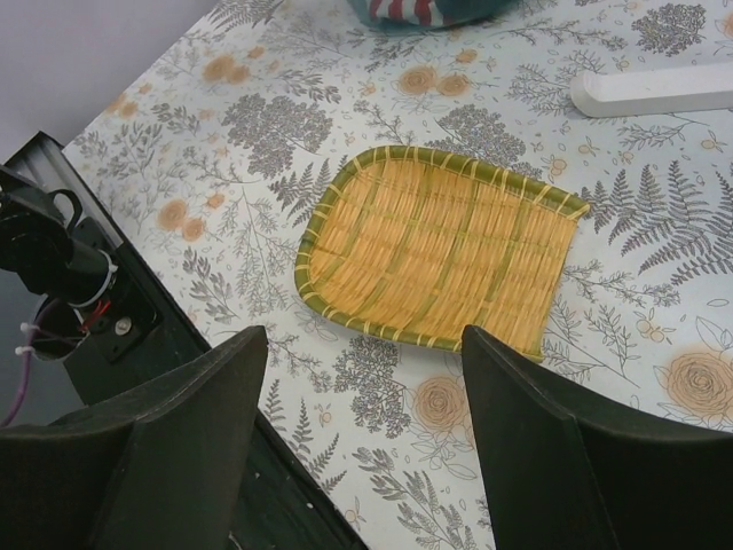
Need the closer of the point at x=107, y=320 and the point at x=20, y=189 to the camera.
The point at x=20, y=189.
What distance separates the point at x=21, y=398 from the camera in cm?
46.3 centimeters.
Can you tell how far the point at x=478, y=290 is from the camera in cm?
34.1 centimeters.
How much distance separates the camera from the point at x=530, y=292 in cm?
32.0 centimeters.
Which one is closer up, the point at x=552, y=23 or the point at x=379, y=501?
The point at x=379, y=501.
Give me the direct distance from the point at x=530, y=292 to the point at x=379, y=501. [cm]
18.4 centimeters.
